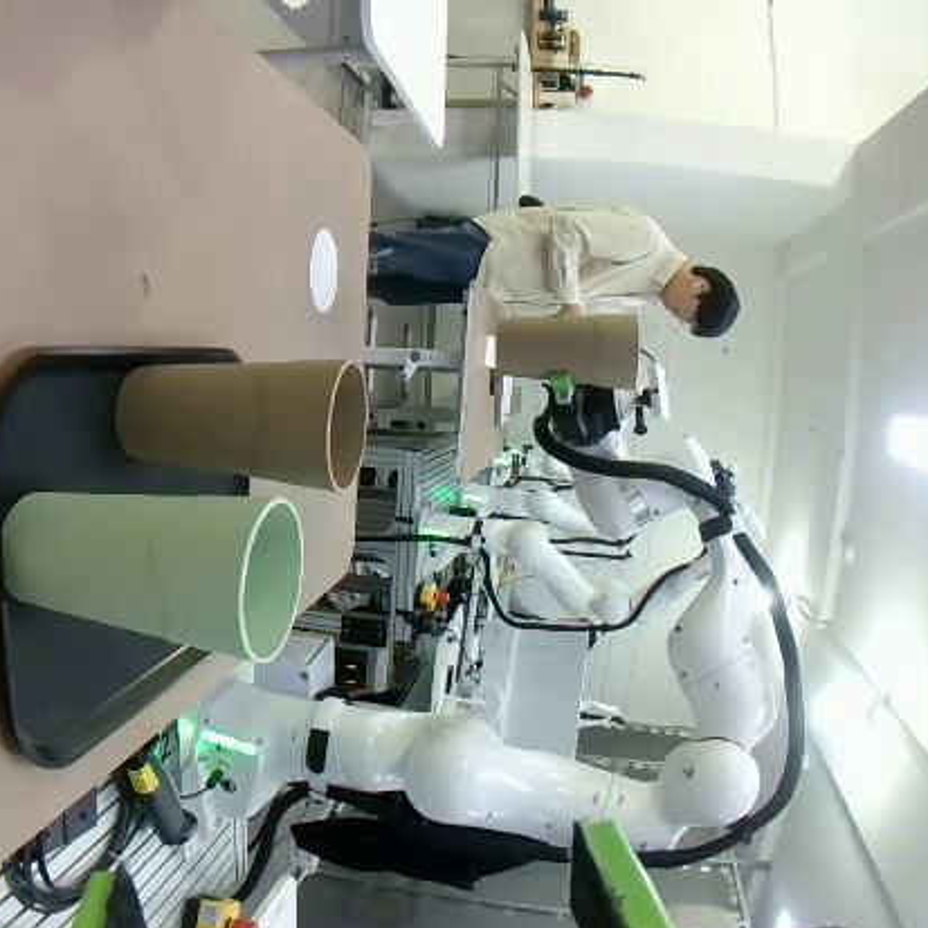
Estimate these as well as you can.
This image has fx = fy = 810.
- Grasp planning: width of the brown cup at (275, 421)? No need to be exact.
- 3 in
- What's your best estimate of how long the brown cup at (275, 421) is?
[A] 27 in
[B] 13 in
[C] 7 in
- C
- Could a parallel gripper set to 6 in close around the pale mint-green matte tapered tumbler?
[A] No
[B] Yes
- B
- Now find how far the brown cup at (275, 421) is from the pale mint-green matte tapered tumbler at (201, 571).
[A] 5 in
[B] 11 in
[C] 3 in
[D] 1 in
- A
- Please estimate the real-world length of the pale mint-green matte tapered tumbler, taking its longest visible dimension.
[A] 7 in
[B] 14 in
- A
